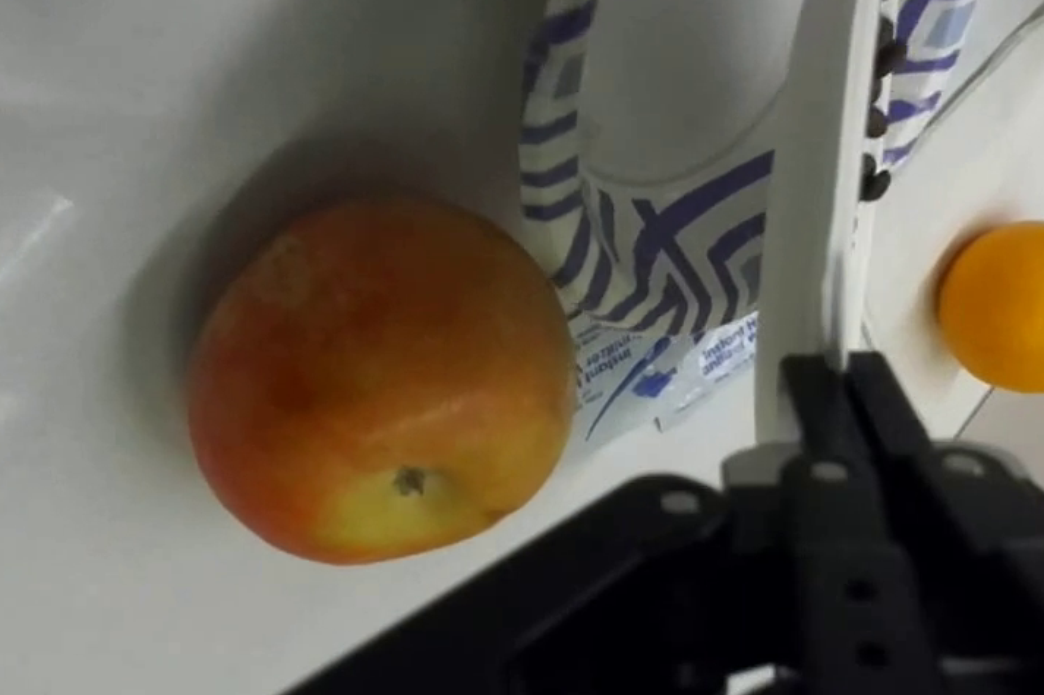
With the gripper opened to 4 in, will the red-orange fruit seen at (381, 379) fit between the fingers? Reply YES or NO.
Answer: YES
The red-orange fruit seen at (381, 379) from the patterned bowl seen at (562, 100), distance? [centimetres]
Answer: 7.2 cm
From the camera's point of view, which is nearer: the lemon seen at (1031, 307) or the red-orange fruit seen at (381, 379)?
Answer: the red-orange fruit
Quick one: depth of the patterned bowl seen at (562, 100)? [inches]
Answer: 9.0 in
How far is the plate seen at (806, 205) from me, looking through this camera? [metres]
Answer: 0.166 m
